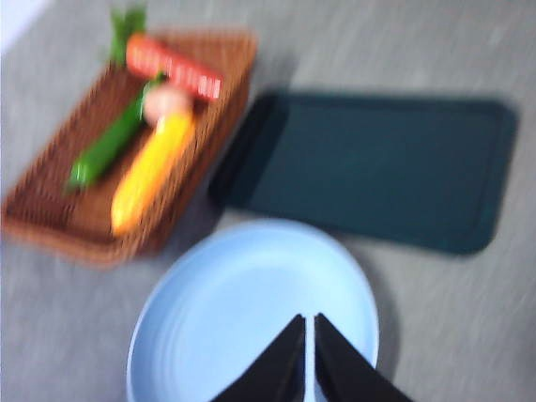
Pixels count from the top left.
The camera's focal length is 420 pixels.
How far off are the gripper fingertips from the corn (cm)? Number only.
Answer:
34.0
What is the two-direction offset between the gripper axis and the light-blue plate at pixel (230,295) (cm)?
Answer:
left by 6.8, then down by 11.9
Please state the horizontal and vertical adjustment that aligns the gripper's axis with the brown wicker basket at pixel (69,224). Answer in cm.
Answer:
left by 25.6, then down by 9.4
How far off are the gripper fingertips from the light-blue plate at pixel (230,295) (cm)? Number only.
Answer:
25.7
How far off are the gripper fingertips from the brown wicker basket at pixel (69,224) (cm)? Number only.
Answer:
42.3
